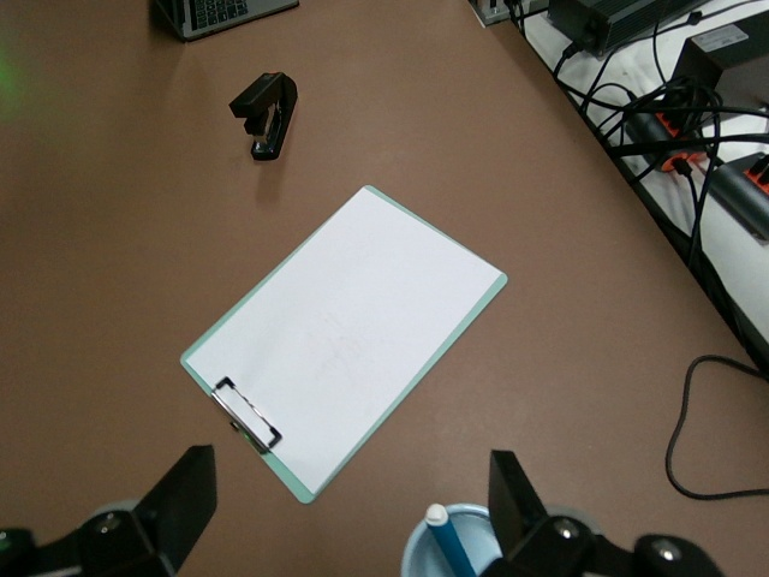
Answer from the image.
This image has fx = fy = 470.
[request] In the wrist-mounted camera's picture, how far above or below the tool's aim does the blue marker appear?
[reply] Down 0.113 m.
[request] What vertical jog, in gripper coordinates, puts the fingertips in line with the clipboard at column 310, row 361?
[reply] Down 0.053 m.
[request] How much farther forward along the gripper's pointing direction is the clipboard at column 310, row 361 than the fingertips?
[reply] ~0.326 m.
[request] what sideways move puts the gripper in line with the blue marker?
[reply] Right 0.048 m.
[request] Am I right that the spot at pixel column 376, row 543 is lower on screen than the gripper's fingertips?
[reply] Yes.
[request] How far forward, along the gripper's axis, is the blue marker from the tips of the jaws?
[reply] ~0.130 m.
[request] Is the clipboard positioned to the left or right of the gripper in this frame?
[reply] Left.
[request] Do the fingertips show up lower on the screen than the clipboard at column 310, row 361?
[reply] Yes.
